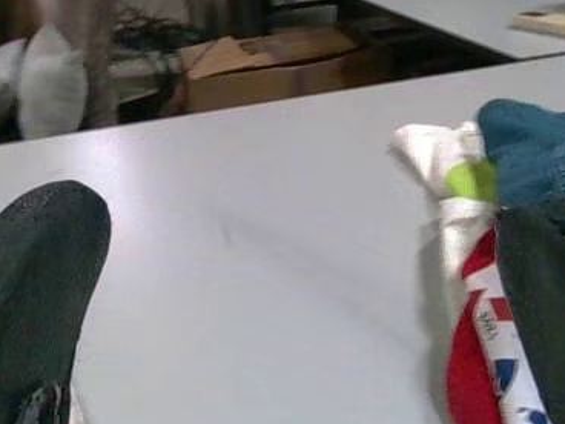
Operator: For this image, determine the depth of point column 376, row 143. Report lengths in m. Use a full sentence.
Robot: Point column 376, row 143 is at a depth of 0.575 m.
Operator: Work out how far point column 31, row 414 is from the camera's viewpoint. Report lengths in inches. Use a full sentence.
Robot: In this image, the depth of point column 31, row 414 is roughly 2.8 in.
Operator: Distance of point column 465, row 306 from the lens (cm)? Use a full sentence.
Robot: Point column 465, row 306 sits 32.3 cm from the camera.
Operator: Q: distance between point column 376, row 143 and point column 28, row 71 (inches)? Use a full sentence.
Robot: The segment joining point column 376, row 143 and point column 28, row 71 has a length of 32.7 in.
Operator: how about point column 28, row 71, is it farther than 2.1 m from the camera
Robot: no
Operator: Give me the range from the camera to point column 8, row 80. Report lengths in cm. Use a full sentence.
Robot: Point column 8, row 80 sits 113.4 cm from the camera.
